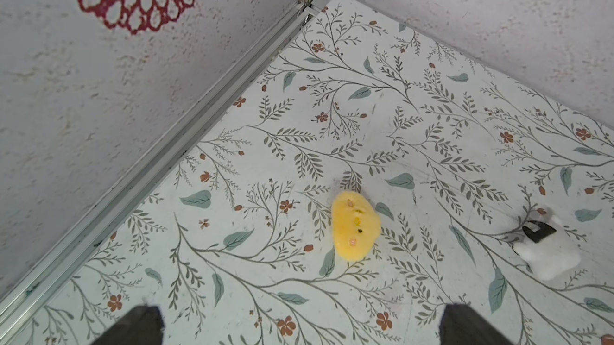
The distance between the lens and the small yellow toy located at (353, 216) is 300 mm.
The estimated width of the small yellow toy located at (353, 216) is 47 mm.
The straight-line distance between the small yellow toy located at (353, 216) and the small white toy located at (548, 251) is 184 mm.
